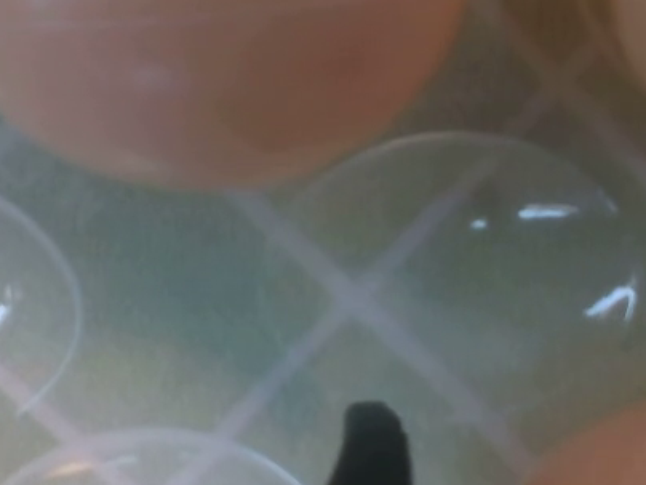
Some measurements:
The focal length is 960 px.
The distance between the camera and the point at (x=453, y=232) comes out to 13.6 centimetres.
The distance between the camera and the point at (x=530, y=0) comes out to 13.3 centimetres.
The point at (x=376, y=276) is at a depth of 13.5 centimetres.
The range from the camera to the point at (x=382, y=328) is 13.6 centimetres.
